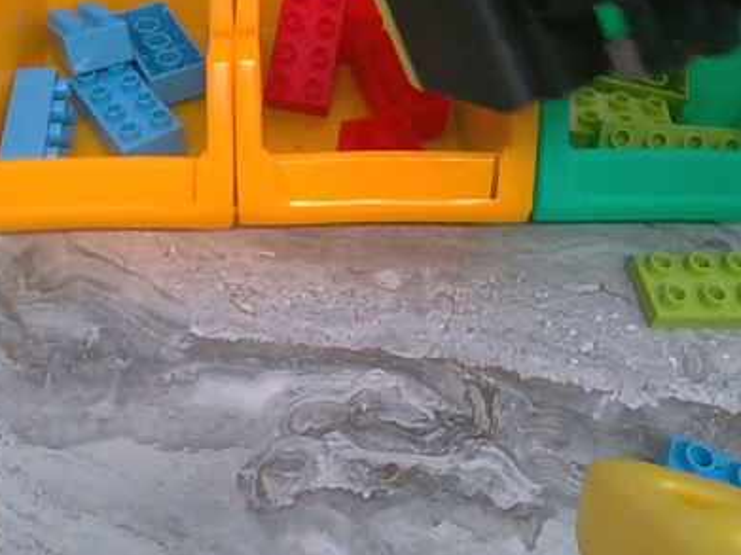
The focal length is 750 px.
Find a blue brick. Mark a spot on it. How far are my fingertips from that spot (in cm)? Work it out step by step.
Where the fingertips would meet: at (279, 502), depth ≈ 9.3 cm
Blue brick: at (122, 108), depth ≈ 35.0 cm
Ahead = object depth - fingertip depth = 35.0 - 9.3 = 25.7 cm
Right of the fingertips ≈ -7.0 cm
Down from the fingertips ≈ -8.9 cm
Distance = √(ahead² + right² + down²) = √(25.7² + (-7.0)² + (-8.9)²) = 28.1 cm
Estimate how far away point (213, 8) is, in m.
0.31
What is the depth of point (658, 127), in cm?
33.8
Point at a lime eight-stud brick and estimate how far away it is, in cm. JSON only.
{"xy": [686, 288], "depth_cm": 30.3}
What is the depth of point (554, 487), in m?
0.26
